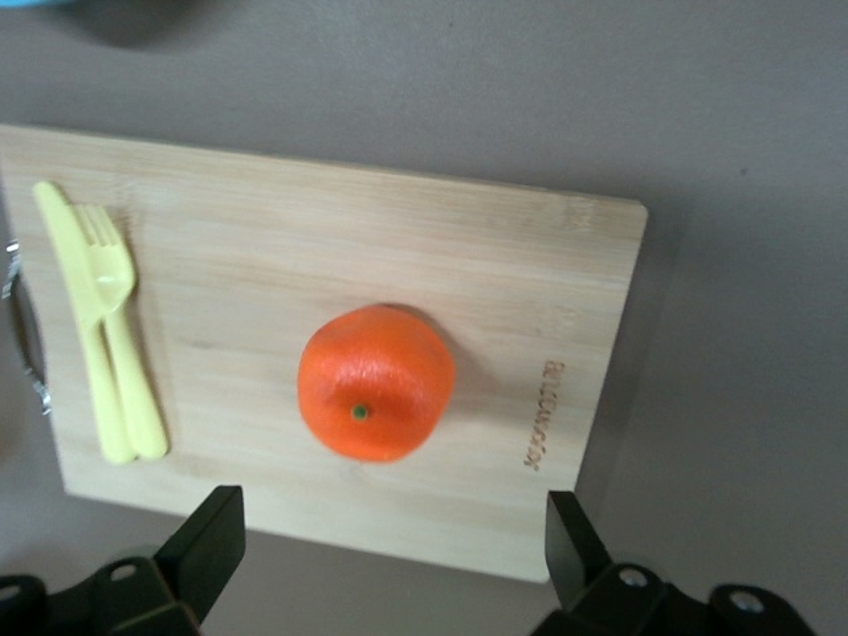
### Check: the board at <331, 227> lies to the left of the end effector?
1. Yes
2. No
1

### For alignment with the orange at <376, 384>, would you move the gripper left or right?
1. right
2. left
2

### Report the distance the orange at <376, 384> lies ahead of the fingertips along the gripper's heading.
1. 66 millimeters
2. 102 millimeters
1

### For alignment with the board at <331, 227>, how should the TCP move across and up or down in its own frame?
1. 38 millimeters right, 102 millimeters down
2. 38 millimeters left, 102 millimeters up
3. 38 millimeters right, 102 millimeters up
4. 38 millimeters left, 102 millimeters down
2

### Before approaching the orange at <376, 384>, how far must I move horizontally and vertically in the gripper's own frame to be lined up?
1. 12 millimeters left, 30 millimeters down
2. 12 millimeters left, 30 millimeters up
2

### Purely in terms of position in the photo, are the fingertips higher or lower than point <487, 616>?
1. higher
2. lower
1

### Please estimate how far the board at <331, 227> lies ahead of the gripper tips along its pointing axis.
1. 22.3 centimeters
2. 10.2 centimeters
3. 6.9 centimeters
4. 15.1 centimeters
2

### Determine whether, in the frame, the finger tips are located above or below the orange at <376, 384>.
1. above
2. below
2

